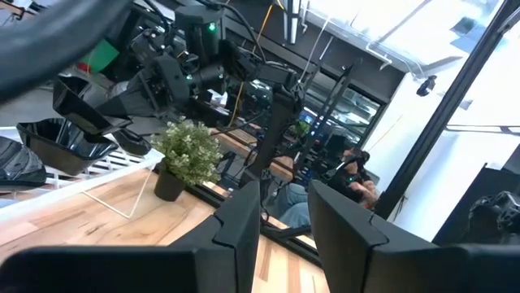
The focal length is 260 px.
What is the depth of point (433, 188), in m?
3.743
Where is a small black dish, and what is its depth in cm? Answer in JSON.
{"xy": [69, 149], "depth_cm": 32.0}
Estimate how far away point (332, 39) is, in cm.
458.7
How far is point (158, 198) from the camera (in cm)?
70.7
